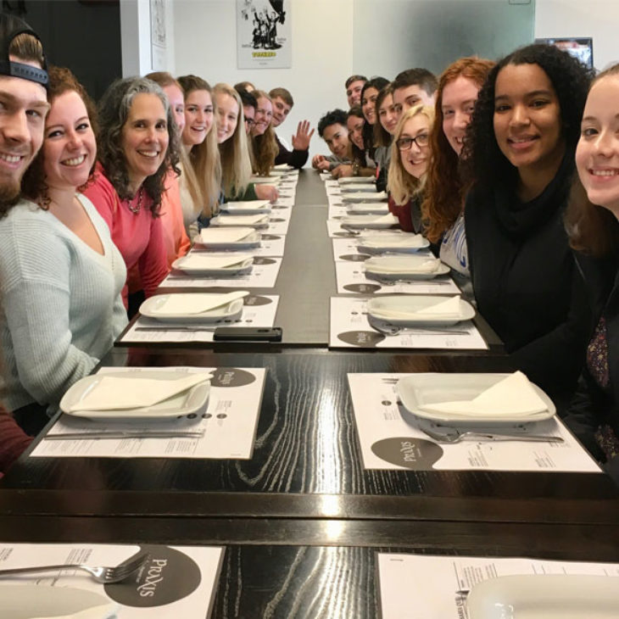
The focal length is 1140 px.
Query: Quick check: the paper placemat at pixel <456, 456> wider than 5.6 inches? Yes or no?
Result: yes
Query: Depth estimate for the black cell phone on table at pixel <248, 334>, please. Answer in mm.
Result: about 2010 millimetres
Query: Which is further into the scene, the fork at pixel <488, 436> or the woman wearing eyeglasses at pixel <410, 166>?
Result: the woman wearing eyeglasses
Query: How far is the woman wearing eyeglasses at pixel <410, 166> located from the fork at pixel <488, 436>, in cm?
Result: about 192.2 centimetres
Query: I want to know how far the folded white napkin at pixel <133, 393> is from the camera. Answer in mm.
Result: about 1669 millimetres
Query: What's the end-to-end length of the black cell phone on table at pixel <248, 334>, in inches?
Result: about 4.8 inches
